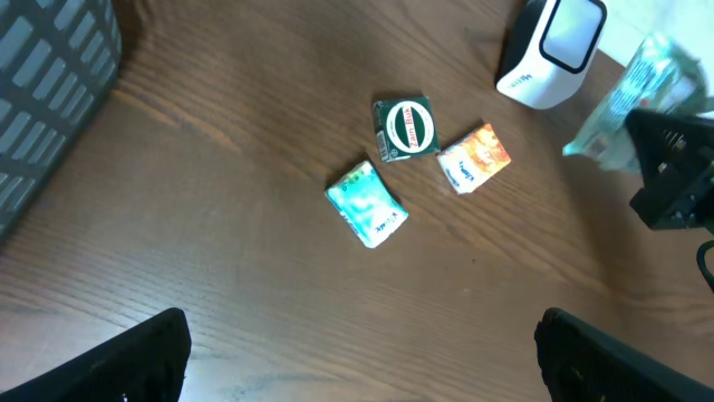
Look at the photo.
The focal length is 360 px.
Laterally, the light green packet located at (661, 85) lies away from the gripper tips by 0.237 m to the right.
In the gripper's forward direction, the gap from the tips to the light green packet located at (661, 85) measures 0.223 m.
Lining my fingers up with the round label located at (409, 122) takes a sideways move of 0.054 m to the right.
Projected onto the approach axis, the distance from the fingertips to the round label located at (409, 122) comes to 0.320 m.
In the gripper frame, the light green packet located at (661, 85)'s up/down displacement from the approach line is 0.031 m up.
